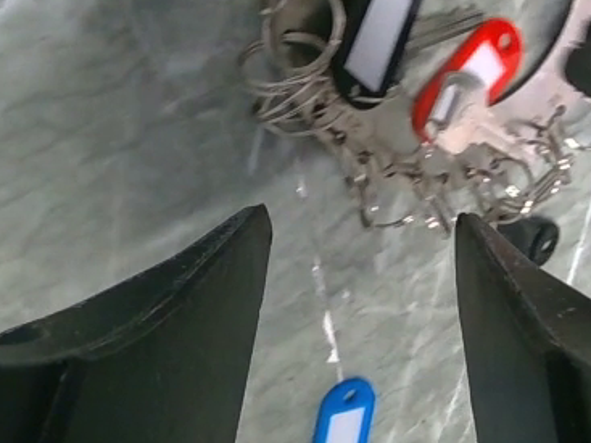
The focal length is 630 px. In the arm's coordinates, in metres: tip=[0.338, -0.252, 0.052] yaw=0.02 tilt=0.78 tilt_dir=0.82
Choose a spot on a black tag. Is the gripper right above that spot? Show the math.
Black tag: at (374, 23)
Going straight down, the gripper lands at: (287, 170)
Error right in the picture ≈ 0.021 m
Error up in the picture ≈ 0.042 m
Picture right, in the arm's axes = (cos(yaw), sin(yaw)) = (cos(0.02), sin(0.02)) = (1.000, 0.020)
Picture up, in the arm's axes = (-sin(yaw), cos(yaw)) = (-0.020, 1.000)
Move = error right × picture right + error up × picture up = 0.021 × (1.000, 0.020) + 0.042 × (-0.020, 1.000) = (0.020, 0.042) m
New position = tip + move = (0.338, -0.252) + (0.020, 0.042) = (0.358, -0.210) m
Distance to move = √(0.020² + 0.042²) = 0.047 m
Lined up (within 0.02 m)? 0.047 ≥ 0.02, so no
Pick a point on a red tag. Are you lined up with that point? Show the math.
Red tag: at (500, 45)
Going straight down, the gripper lands at: (287, 170)
Error right in the picture ≈ 0.076 m
Error up in the picture ≈ 0.029 m
Picture right, in the arm's axes = (cos(yaw), sin(yaw)) = (cos(0.02), sin(0.02)) = (1.000, 0.020)
Picture up, in the arm's axes = (-sin(yaw), cos(yaw)) = (-0.020, 1.000)
Move = error right × picture right + error up × picture up = 0.076 × (1.000, 0.020) + 0.029 × (-0.020, 1.000) = (0.075, 0.031) m
New position = tip + move = (0.338, -0.252) + (0.075, 0.031) = (0.413, -0.221) m
Distance to move = √(0.075² + 0.031²) = 0.081 m
Lined up (within 0.02 m)? 0.081 ≥ 0.02, so no
